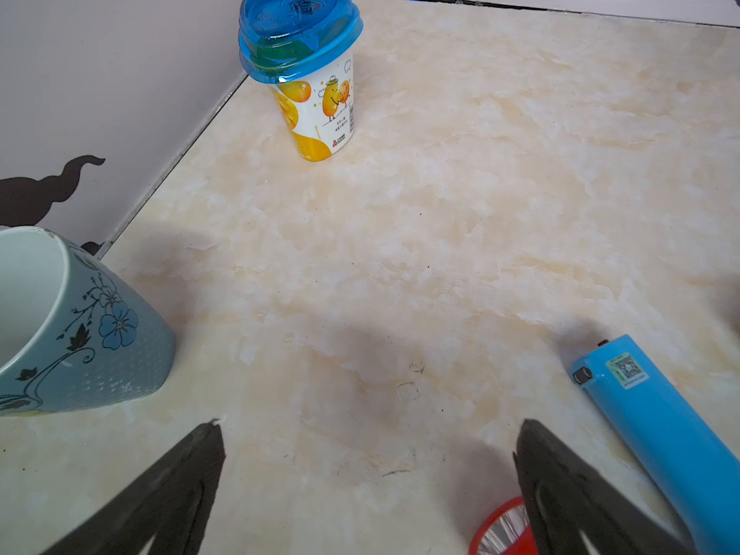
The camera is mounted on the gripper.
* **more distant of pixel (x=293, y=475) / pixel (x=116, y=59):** pixel (x=116, y=59)
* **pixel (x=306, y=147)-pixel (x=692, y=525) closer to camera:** pixel (x=692, y=525)
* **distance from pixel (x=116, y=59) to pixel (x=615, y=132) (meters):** 0.493
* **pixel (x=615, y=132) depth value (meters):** 0.290
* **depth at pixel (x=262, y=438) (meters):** 0.201
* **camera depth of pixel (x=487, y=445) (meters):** 0.191
